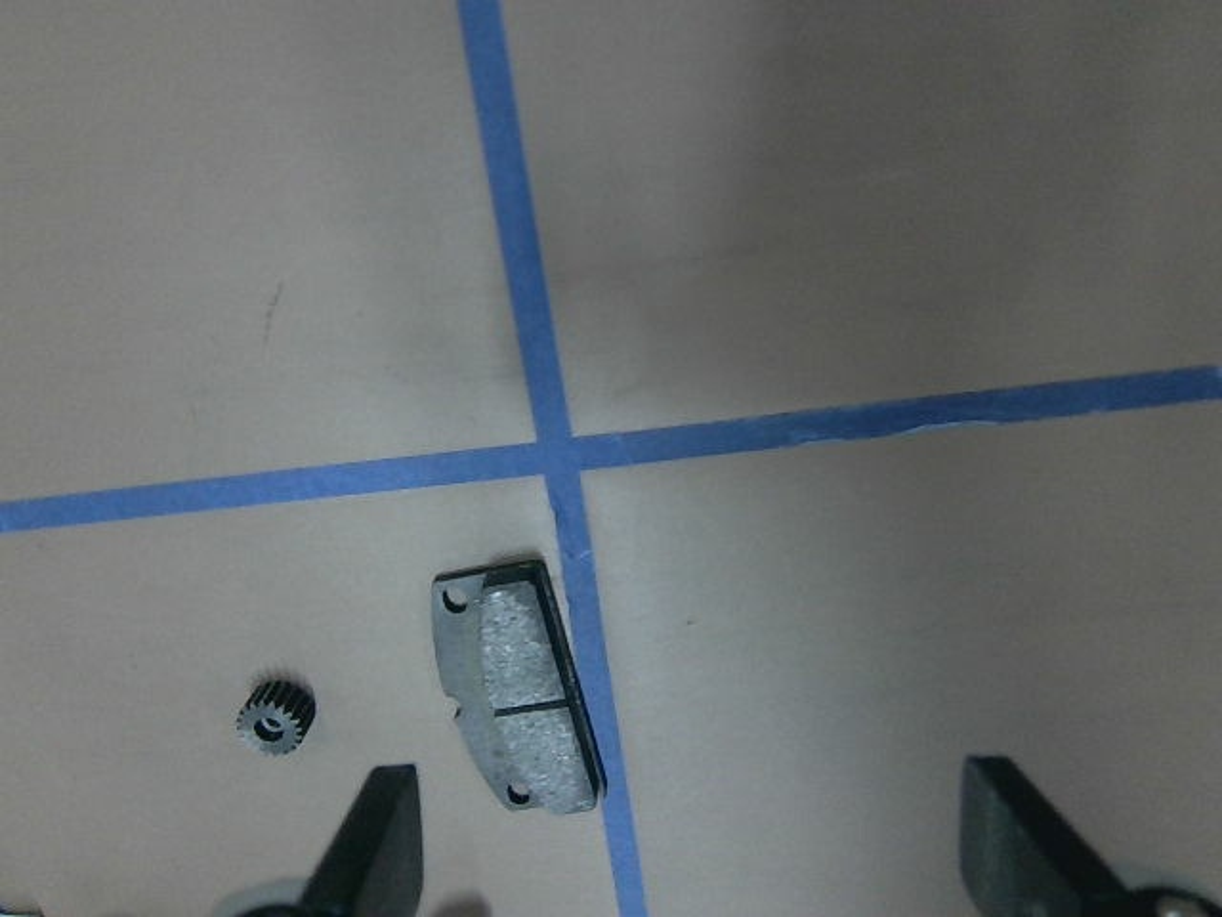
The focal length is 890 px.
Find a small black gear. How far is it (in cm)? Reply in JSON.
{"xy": [277, 715], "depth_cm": 27.9}
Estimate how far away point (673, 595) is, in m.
0.268
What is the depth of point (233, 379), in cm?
24.8
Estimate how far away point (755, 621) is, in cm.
27.0
